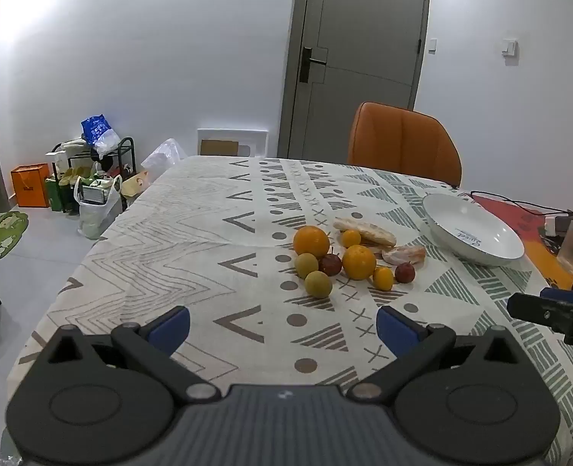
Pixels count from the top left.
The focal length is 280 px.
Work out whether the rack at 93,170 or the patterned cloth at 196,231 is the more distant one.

rack

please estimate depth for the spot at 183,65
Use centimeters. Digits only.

144.6

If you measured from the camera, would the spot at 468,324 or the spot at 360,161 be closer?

spot at 468,324

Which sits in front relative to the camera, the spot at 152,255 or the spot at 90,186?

spot at 152,255

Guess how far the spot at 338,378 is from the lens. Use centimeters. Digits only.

19.8

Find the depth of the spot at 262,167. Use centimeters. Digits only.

57.7

